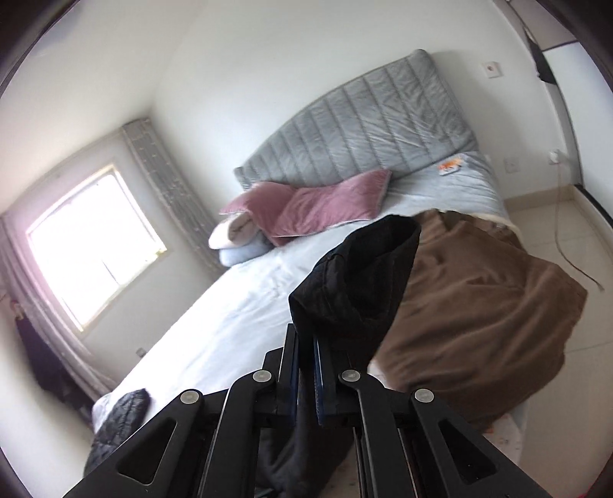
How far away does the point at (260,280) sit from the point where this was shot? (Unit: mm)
1120 millimeters.

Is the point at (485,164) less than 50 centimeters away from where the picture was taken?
Nope.

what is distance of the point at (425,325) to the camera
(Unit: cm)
33.2 centimeters.

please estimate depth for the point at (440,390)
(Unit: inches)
9.3 inches.

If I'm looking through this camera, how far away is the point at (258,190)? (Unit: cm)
153.4 centimeters.

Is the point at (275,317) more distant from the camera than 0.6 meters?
Yep.

